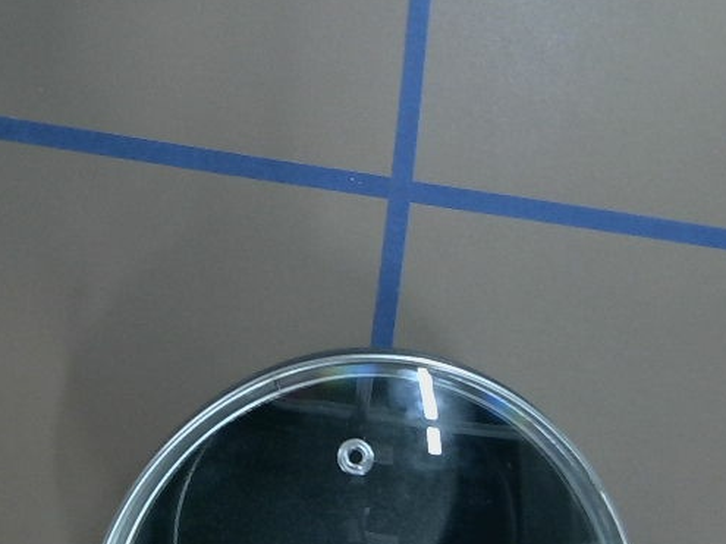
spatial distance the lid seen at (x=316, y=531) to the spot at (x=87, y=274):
0.149 m.
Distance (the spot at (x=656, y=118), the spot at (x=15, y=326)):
0.308 m.
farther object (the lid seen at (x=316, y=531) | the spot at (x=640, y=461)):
The spot at (x=640, y=461).
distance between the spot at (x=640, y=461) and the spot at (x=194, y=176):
0.243 m.
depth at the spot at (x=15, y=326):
0.288 m.
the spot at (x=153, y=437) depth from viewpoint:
0.291 m.
